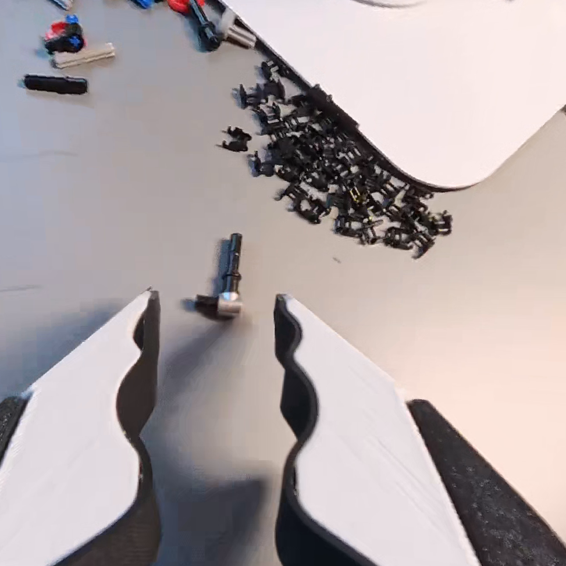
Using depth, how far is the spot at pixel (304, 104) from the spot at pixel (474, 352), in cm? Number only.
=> 11.9
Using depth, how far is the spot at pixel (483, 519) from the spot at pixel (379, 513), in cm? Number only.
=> 1.6
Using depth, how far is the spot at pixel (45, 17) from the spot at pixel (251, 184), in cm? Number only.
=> 11.0
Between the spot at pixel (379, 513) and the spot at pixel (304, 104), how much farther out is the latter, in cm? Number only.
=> 13.7
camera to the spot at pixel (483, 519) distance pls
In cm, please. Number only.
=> 7.1
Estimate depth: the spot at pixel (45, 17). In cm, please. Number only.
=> 19.8
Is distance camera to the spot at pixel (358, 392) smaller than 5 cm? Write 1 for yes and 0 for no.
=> 0
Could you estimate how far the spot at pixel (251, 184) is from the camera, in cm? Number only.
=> 19.0
